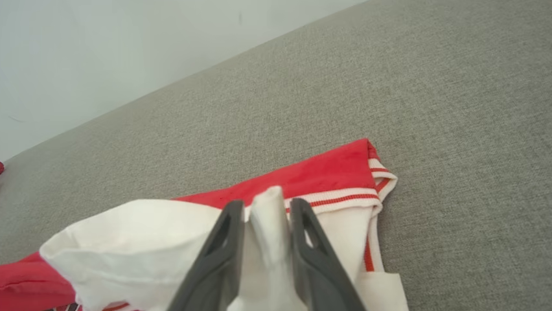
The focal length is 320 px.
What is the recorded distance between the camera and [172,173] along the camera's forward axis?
25.5 cm

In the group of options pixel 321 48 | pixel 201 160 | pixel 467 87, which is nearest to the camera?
pixel 467 87

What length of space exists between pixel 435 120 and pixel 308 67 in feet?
0.43

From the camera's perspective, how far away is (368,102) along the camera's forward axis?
218 mm

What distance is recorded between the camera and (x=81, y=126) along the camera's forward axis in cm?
46.2

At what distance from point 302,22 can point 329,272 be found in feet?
1.69

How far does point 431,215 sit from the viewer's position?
15.1 centimetres

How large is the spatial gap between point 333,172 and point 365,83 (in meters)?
0.10

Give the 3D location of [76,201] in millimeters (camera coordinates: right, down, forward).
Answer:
(-183, 42, 288)

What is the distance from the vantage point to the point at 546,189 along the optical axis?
5.43 inches

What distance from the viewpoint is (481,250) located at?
0.13m

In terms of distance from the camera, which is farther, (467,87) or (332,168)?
(467,87)

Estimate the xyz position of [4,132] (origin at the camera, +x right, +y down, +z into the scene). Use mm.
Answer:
(-613, -53, 707)

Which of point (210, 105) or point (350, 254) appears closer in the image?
point (350, 254)

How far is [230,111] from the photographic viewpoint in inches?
11.25

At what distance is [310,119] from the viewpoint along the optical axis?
0.23 m

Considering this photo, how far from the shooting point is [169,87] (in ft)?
1.38

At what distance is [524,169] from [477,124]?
0.04 meters

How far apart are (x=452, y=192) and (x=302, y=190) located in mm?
74

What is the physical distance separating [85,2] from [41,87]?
8.59 inches

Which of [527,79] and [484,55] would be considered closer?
[527,79]

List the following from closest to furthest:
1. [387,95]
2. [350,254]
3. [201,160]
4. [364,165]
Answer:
[350,254], [364,165], [387,95], [201,160]

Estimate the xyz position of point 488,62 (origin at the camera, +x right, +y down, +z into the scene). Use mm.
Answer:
(134, -59, 200)
